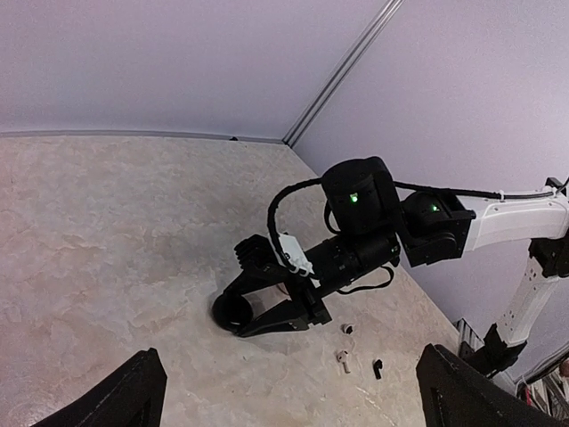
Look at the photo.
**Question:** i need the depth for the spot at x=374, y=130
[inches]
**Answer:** Depth: 32.5 in.

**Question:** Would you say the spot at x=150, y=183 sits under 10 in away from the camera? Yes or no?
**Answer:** No.

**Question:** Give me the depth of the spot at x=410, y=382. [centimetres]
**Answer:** It's 44.1 cm away.

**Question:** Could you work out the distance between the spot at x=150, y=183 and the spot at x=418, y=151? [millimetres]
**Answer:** About 652 mm.

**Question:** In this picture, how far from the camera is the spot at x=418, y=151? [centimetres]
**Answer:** 76.6 cm from the camera.

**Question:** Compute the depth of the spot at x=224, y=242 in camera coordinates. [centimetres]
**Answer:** About 44.6 cm.

